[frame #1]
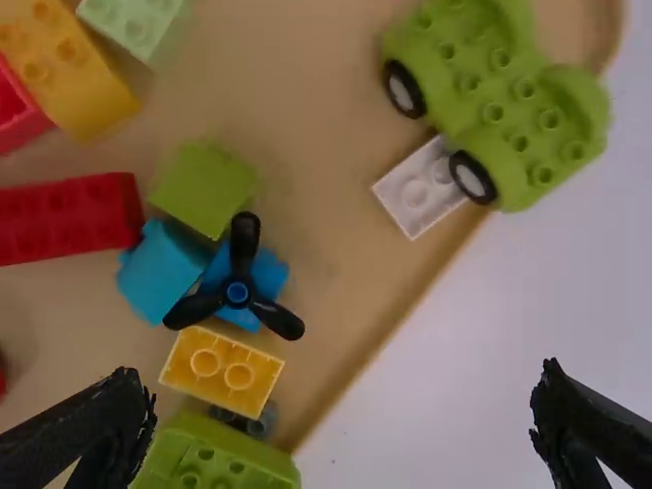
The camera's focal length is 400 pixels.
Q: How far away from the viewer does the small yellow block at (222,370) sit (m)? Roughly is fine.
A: 0.18 meters.
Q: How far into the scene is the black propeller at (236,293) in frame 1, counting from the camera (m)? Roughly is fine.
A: 0.17 meters.
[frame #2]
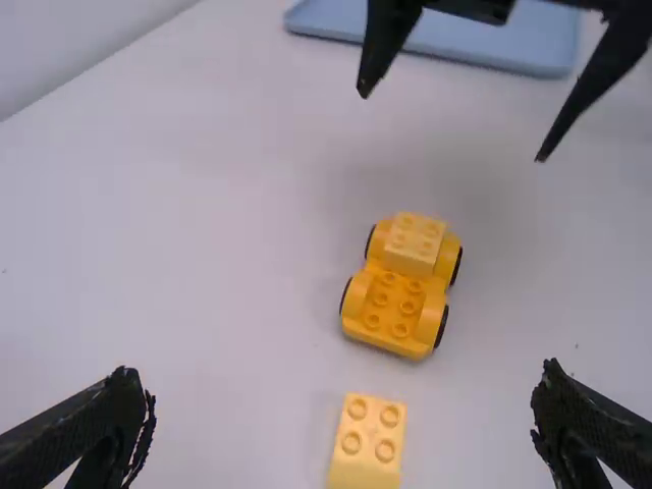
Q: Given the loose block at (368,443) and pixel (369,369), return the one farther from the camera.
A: Pixel (369,369).
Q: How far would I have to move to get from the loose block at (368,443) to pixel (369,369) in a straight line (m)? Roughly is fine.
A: 0.05 meters.
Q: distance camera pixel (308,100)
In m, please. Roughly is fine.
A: 0.42 meters.
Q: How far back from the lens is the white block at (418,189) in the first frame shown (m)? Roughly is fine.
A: 0.19 meters.
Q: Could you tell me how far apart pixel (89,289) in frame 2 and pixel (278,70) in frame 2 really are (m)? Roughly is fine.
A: 0.32 meters.
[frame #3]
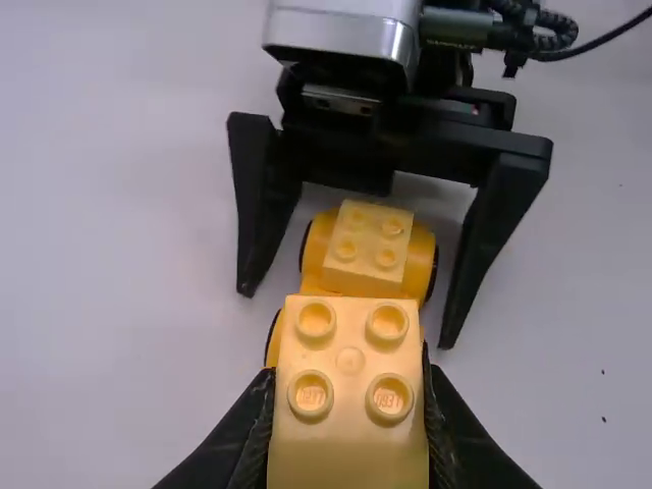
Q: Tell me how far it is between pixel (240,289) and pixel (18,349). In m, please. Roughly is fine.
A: 0.10 meters.
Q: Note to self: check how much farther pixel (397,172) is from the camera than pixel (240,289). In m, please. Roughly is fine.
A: 0.06 meters.
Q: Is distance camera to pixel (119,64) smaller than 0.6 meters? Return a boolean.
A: True
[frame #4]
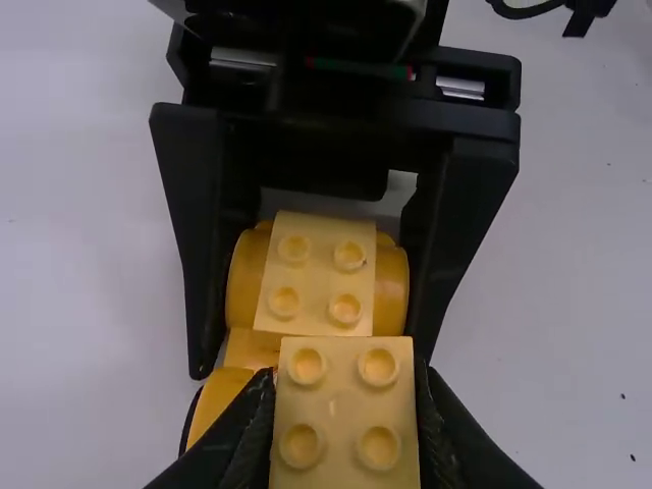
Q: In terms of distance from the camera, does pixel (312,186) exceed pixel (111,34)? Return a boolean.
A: False
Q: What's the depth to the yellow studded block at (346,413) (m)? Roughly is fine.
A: 0.09 meters.
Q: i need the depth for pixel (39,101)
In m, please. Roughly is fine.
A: 0.18 meters.
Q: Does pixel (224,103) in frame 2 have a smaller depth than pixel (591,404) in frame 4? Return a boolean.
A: False
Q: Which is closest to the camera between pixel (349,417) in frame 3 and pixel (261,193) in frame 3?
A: Pixel (349,417) in frame 3.
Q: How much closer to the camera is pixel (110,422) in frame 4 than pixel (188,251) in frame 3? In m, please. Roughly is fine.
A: 0.08 meters.
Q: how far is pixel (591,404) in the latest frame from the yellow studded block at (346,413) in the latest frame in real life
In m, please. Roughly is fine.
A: 0.11 meters.
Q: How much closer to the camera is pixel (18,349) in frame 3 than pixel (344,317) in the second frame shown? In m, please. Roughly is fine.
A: 0.05 meters.
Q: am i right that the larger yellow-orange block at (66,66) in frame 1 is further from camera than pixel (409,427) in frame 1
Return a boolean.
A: False
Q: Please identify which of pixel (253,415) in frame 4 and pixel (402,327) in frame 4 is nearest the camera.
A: Pixel (253,415) in frame 4.
